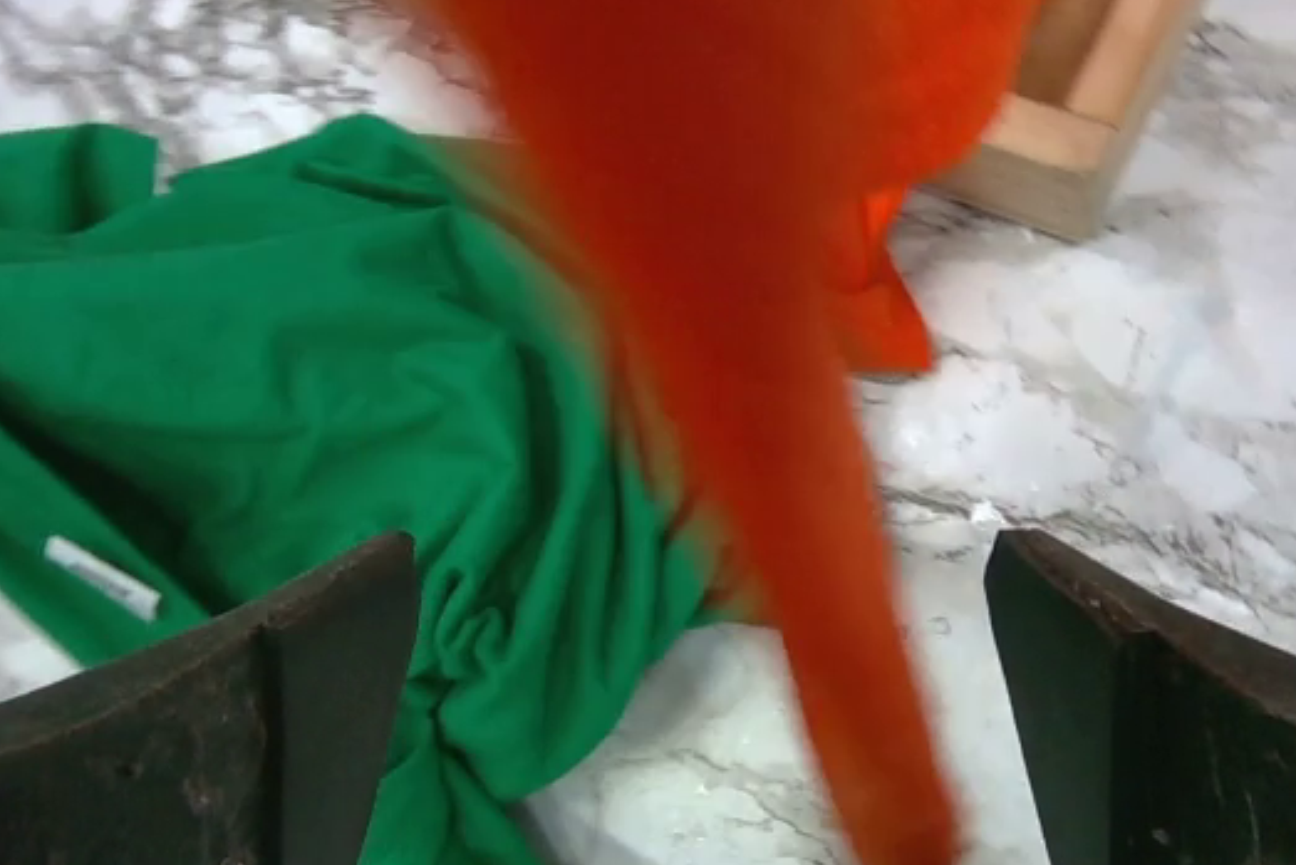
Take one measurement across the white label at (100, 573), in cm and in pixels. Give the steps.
Actual span: about 3.8 cm
Opposite edges: (47, 540), (156, 609)
Span in pixels = sqrt((156 - 47)^2 + (609 - 540)^2) = 129 px
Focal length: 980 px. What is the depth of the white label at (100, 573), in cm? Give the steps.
Distance from the camera = focal length * actual span / span in pixels = 980 * 3.8 / 129 = 28.9 cm
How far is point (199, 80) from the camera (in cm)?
44.1
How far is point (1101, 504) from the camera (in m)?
0.29
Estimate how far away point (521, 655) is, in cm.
28.4
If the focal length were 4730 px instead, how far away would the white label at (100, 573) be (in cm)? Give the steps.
Distance from the camera = focal length * actual span / span in pixels = 4730 * 3.8 / 129 = 139.3 cm
